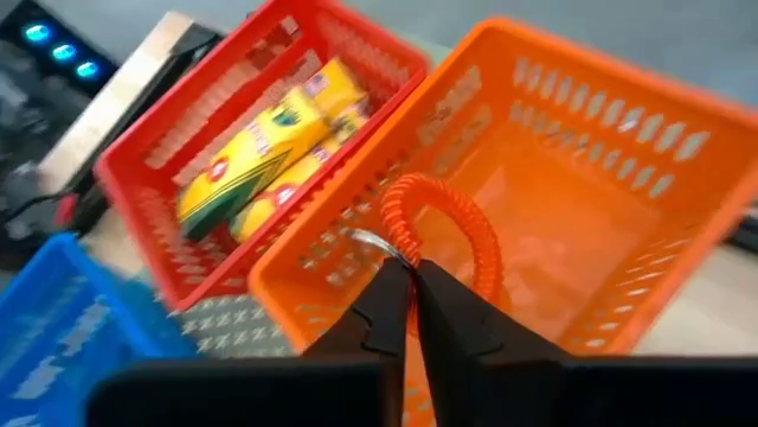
### Which way should the orange basket located at <601, 159> slide to get farther from the centre of the photo, left or right?
Right.

### Someone facing the camera is told to glance toward the orange basket located at <601, 159>. With 12 o'clock straight ahead, should they glance nearer 3 o'clock or 9 o'clock?
9 o'clock.

### After spinning the image half a turn, is the blue basket located at <85, 324> on the right-hand side?
Yes.

